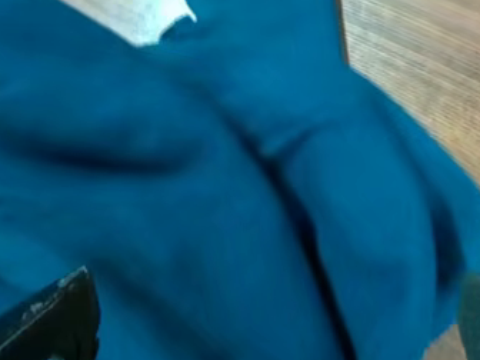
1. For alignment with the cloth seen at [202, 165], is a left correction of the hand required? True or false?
true
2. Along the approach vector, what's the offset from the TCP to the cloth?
Depth-wise, along the approach, the cloth lies in front of the fingers by 12.7 centimetres.
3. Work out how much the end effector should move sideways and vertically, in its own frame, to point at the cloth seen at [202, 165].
The alignment correction needed for the cloth seen at [202, 165] in the gripper frame is 4.3 centimetres left and 4.2 centimetres down.
